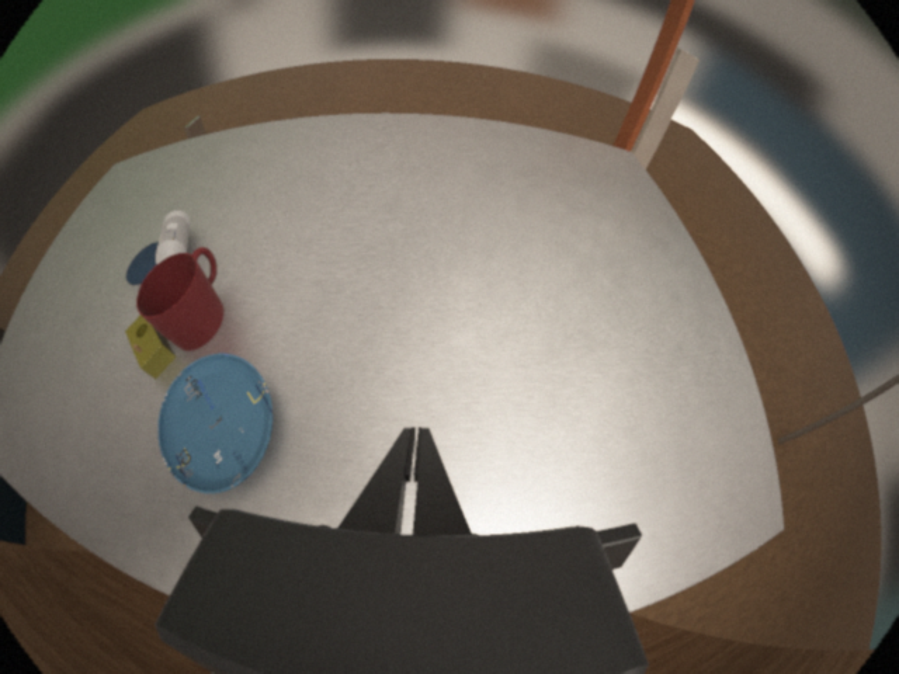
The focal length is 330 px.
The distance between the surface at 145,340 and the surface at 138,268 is 0.20 m.
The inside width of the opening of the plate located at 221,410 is 0.14 m.
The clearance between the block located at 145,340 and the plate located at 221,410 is 0.04 m.
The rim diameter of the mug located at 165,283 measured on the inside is 0.09 m.
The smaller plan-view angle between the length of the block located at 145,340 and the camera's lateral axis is 37 degrees.
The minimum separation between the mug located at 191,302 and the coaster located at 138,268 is 0.12 m.
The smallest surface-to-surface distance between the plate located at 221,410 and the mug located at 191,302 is 0.03 m.
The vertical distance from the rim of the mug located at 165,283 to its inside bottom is 0.07 m.
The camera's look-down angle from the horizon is 60 degrees.
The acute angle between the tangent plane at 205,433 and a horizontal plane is 0 degrees.
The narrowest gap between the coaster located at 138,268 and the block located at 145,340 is 0.11 m.
